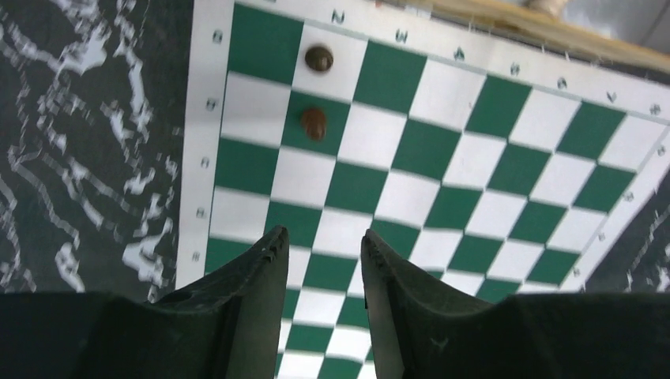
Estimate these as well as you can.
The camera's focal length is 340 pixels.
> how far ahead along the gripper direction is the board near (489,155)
Approximately 84 mm.
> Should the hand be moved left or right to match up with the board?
Right.
